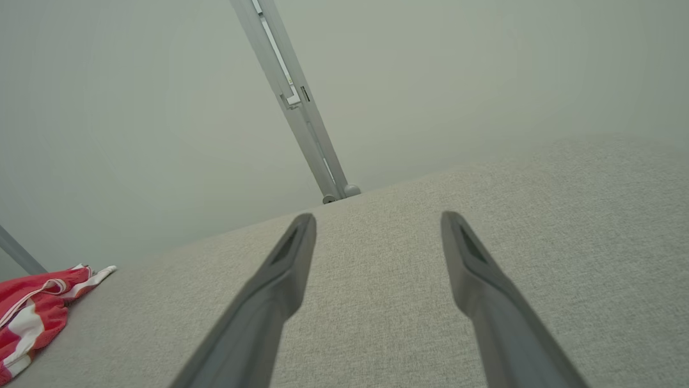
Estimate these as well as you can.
Q: Which is further into the scene, point (97, 146) or point (627, 226)? Answer in a sentence.
A: Point (97, 146) is farther.
Q: Is point (147, 274) located more distant from the camera compared to point (194, 320)? Reply YES or NO.
A: YES
Q: How far off is point (290, 290) from whoever took this picture? A rough figure will do. Answer in a sentence.
A: Point (290, 290) sits about 3 inches away.
Q: In terms of distance to the camera, which is greater: point (505, 175) or point (583, 204)? Answer in a sentence.
A: Point (505, 175) lies farther out.
Q: Let me check the distance from point (97, 146) to point (583, 204). A rough figure will do. Answer in a sentence.
A: I get 37 inches.
Q: Could you work out the distance between point (147, 274) and point (194, 320)? A rough figure will do. Tell me briefly.
A: Straight line: 8 inches.
